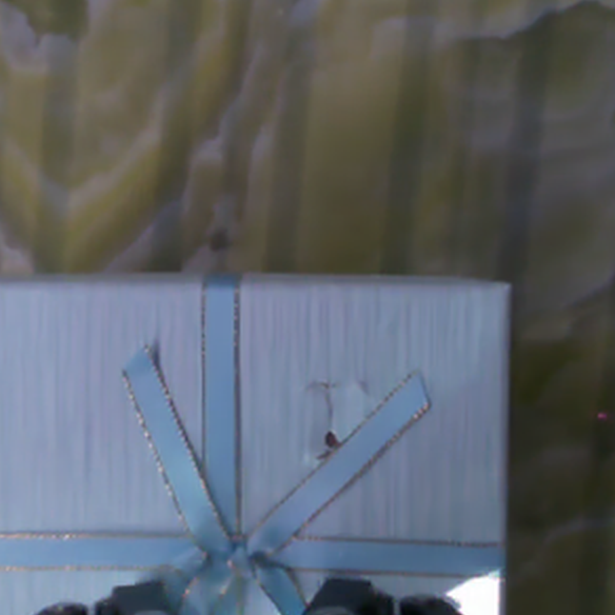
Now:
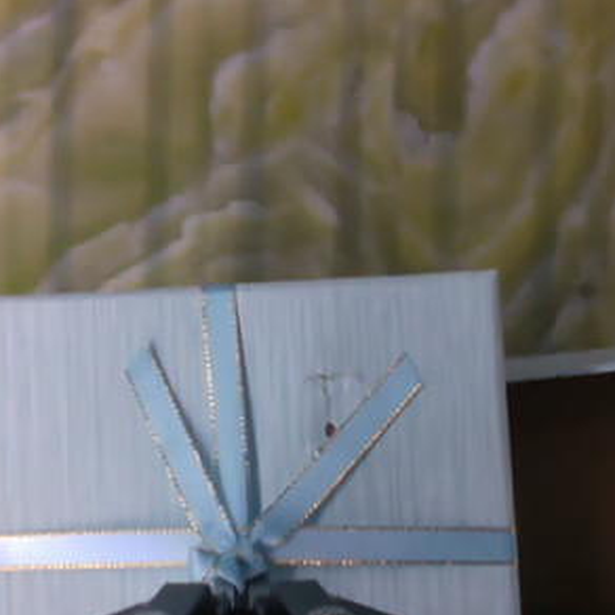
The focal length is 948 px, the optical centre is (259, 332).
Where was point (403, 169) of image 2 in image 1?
[7, 76]
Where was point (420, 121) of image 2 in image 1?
[30, 19]
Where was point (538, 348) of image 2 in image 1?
hidden
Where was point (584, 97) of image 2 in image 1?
[228, 8]
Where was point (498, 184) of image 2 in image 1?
[120, 104]
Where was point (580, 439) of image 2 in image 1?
hidden
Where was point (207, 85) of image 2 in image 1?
out of view
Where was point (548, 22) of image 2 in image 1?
out of view
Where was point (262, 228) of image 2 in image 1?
out of view
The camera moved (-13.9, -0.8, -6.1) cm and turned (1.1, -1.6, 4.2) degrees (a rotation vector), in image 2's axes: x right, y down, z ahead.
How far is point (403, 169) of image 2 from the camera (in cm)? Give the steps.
Same point in image 1: (7, 76)
Lens distortion: small
With the camera's turn undone = (7, 76) rotated by (-1.1, 1.6, -4.2) degrees = (19, 115)
Parallax in x = 19 - 403 = -384 px
Pixels from centre = 19 - 259 = -240 px
Depth = (focal length * move right - pixels from centre * move ahead) / parallax = (948 * (-13.9) - (-240) * (-6.1)) / (-384) = (-13177.2 - 1464) / (-384) = -14641.2 / (-384) = 38.1 cm
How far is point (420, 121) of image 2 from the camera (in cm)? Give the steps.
Same point in image 1: (30, 19)
Lens distortion: small
With the camera's turn undone = (30, 19) rotated by (-1.1, 1.6, -4.2) degrees = (38, 57)
Parallax in x = 38 - 420 = -382 px
Pixels from centre = 38 - 259 = -221 px
Depth = (focal length * move right - pixels from centre * move ahead) / parallax = (948 * (-13.9) - (-221) * (-6.1)) / (-382) = (-13177.2 - 1348.1) / (-382) = -14525.3 / (-382) = 38.0 cm
